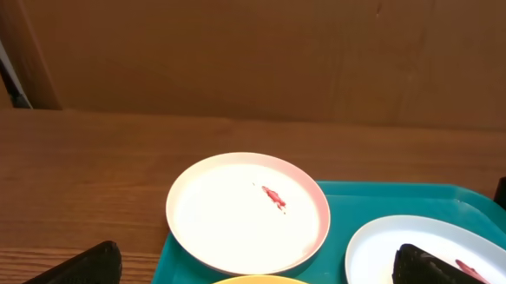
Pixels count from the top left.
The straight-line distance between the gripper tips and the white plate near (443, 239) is 308 mm.
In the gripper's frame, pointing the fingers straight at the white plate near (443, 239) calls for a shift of 208 mm to the right and 149 mm down.
